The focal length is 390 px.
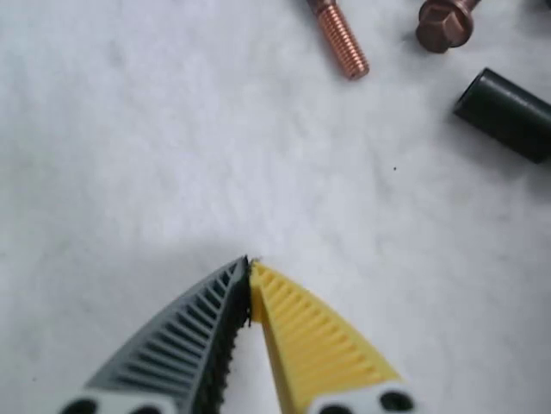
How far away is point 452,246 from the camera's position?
13.8cm

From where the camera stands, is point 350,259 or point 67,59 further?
point 67,59

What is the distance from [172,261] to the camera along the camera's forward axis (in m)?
0.147

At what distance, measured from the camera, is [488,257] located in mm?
137

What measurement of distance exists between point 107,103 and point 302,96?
0.079 metres

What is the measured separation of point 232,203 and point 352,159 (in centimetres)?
4.8

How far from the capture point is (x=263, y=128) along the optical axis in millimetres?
150

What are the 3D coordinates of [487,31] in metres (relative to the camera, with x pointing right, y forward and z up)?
(0.080, 0.147, 0.066)

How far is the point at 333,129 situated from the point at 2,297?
144mm

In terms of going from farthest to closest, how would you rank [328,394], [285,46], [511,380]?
[285,46]
[511,380]
[328,394]

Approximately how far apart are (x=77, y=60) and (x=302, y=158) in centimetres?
10.2

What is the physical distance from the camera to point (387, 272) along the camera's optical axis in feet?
0.457

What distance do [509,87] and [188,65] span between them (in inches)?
4.63

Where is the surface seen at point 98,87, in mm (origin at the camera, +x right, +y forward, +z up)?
(-73, 159, 48)

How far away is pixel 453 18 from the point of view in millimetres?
134

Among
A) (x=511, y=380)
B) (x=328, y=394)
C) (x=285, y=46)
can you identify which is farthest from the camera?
(x=285, y=46)

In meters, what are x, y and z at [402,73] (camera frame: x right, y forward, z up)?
(0.048, 0.148, 0.050)

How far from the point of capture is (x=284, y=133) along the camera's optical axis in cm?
14.9

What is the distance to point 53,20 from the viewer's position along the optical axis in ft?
0.541

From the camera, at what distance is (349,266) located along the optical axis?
141mm

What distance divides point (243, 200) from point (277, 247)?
0.022m

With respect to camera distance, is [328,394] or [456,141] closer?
[328,394]

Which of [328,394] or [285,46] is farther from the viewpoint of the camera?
[285,46]
